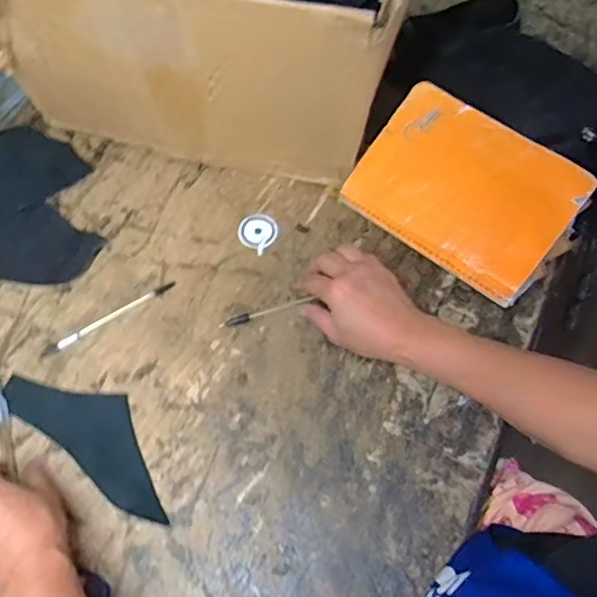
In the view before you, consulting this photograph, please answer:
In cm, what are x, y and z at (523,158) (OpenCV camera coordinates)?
(21.1, -13.1, 54.0)

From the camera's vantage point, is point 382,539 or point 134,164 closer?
point 382,539

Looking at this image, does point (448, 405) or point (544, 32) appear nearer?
point (448, 405)

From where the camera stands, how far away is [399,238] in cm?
56.9

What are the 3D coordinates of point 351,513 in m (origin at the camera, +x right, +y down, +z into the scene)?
(0.043, 0.177, 0.473)

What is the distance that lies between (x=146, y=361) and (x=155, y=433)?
0.068 meters

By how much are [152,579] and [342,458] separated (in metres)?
0.179

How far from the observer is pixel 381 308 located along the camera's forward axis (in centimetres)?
48.4

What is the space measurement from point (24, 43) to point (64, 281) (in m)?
0.218

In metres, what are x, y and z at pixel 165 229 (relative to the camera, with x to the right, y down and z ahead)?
(-0.138, -0.071, 0.592)

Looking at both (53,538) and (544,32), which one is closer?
(53,538)

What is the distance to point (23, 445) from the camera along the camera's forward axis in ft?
1.635

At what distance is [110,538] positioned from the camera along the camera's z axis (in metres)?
0.465

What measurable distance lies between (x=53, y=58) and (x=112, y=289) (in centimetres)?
21.6

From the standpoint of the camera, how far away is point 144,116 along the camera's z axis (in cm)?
57.0

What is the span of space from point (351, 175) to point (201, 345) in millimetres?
231

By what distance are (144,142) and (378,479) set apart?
423mm

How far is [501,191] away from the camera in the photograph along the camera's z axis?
1.782ft

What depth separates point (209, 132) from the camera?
572 mm

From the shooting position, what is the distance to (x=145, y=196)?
61.6cm

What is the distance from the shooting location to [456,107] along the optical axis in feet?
1.854

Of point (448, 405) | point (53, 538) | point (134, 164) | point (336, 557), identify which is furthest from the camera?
point (134, 164)

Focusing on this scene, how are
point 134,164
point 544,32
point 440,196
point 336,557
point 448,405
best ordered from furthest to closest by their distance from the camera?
1. point 544,32
2. point 134,164
3. point 440,196
4. point 448,405
5. point 336,557
